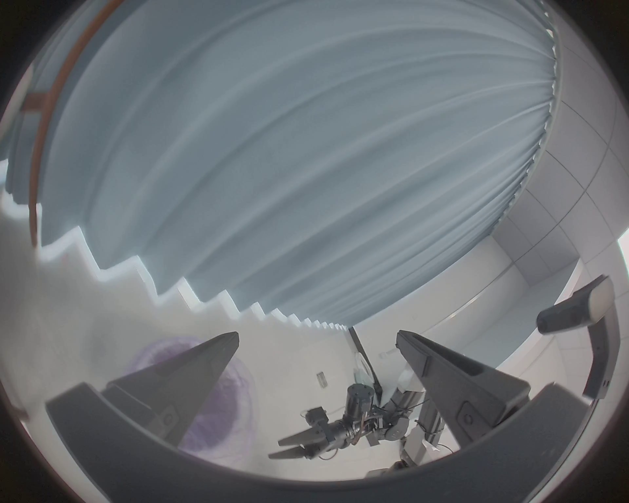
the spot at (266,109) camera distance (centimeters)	26.5
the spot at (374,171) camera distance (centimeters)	42.5
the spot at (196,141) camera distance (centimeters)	21.7
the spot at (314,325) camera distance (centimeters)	142.5
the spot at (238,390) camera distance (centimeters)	29.0
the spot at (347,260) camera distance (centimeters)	77.1
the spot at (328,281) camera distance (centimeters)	81.5
